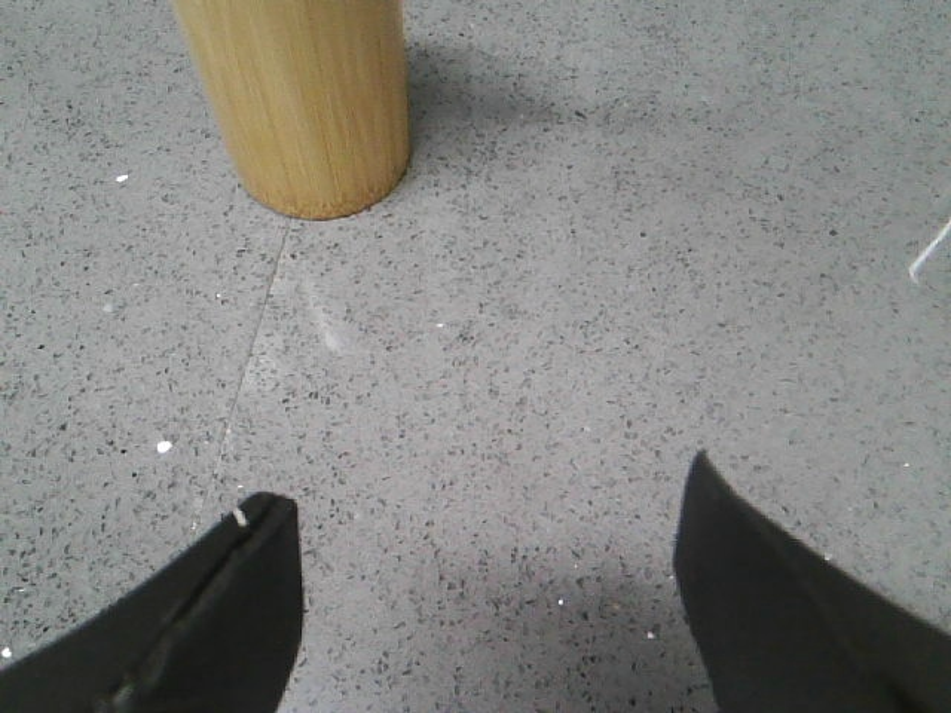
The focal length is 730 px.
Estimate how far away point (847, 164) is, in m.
0.343
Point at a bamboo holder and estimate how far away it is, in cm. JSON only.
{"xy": [302, 75], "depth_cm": 25.4}
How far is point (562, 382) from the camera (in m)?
0.286
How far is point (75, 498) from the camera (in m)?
0.262
